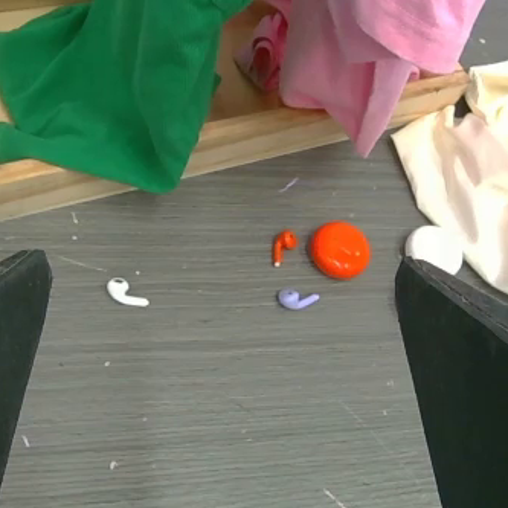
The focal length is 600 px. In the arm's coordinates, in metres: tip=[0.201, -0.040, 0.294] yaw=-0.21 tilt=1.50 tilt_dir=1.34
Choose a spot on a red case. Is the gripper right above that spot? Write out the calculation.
Red case: pixel (340, 249)
Where the gripper would land: (129, 474)
Offset right in the picture: about 0.150 m
Offset up in the picture: about 0.168 m
Picture right, in the arm's axes = (cos(yaw), sin(yaw)) = (cos(-0.21), sin(-0.21)) = (0.978, -0.208)
Picture up, in the arm's axes = (-sin(yaw), cos(yaw)) = (0.208, 0.978)
Move = offset right * picture right + offset up * picture up = 0.150 * (0.978, -0.208) + 0.168 * (0.208, 0.978) = (0.182, 0.133) m
Target = tip + move = (0.201, -0.040) + (0.182, 0.133) = (0.383, 0.093) m
Distance to move = sqrt(0.182^2 + 0.133^2) = 0.225 m
Lined up (within 0.02 m)? 0.225 >= 0.02, so no
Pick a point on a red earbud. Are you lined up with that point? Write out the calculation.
Red earbud: pixel (281, 246)
Where the gripper would land: (129, 474)
Offset right in the picture: about 0.106 m
Offset up in the picture: about 0.174 m
Picture right, in the arm's axes = (cos(yaw), sin(yaw)) = (cos(-0.21), sin(-0.21)) = (0.978, -0.208)
Picture up, in the arm's axes = (-sin(yaw), cos(yaw)) = (0.208, 0.978)
Move = offset right * picture right + offset up * picture up = 0.106 * (0.978, -0.208) + 0.174 * (0.208, 0.978) = (0.140, 0.148) m
Target = tip + move = (0.201, -0.040) + (0.140, 0.148) = (0.341, 0.108) m
Distance to move = sqrt(0.140^2 + 0.148^2) = 0.204 m
Lined up (within 0.02 m)? 0.204 >= 0.02, so no
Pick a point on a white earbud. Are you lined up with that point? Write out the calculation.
White earbud: pixel (127, 292)
Where the gripper would land: (129, 474)
Offset right in the picture: about -0.013 m
Offset up in the picture: about 0.124 m
Picture right, in the arm's axes = (cos(yaw), sin(yaw)) = (cos(-0.21), sin(-0.21)) = (0.978, -0.208)
Picture up, in the arm's axes = (-sin(yaw), cos(yaw)) = (0.208, 0.978)
Move = offset right * picture right + offset up * picture up = -0.013 * (0.978, -0.208) + 0.124 * (0.208, 0.978) = (0.013, 0.124) m
Target = tip + move = (0.201, -0.040) + (0.013, 0.124) = (0.214, 0.084) m
Distance to move = sqrt(0.013^2 + 0.124^2) = 0.125 m
Lined up (within 0.02 m)? 0.125 >= 0.02, so no
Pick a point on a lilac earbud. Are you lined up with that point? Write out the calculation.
Lilac earbud: pixel (298, 301)
Where the gripper would land: (129, 474)
Offset right in the picture: about 0.117 m
Offset up in the picture: about 0.127 m
Picture right, in the arm's axes = (cos(yaw), sin(yaw)) = (cos(-0.21), sin(-0.21)) = (0.978, -0.208)
Picture up, in the arm's axes = (-sin(yaw), cos(yaw)) = (0.208, 0.978)
Move = offset right * picture right + offset up * picture up = 0.117 * (0.978, -0.208) + 0.127 * (0.208, 0.978) = (0.141, 0.100) m
Target = tip + move = (0.201, -0.040) + (0.141, 0.100) = (0.342, 0.060) m
Distance to move = sqrt(0.141^2 + 0.100^2) = 0.173 m
Lined up (within 0.02 m)? 0.173 >= 0.02, so no
